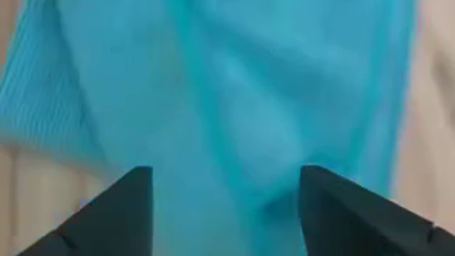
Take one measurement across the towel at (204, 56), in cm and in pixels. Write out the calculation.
Actual span ≈ 16.3 cm
Endpoints: (18, 26), (406, 90)
Apparent span = sqrt((406 - 18)^2 + (90 - 26)^2) = 393 px
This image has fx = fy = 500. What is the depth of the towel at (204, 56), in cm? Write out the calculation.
Distance from the camera = focal length * actual span / apparent span = 500 * 16.3 / 393 = 20.7 cm
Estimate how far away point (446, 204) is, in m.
0.190
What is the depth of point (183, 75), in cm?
19.6
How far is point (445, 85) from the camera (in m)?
0.206
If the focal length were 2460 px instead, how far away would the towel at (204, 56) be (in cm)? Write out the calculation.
Distance from the camera = focal length * actual span / apparent span = 2460 * 16.3 / 393 = 102.0 cm
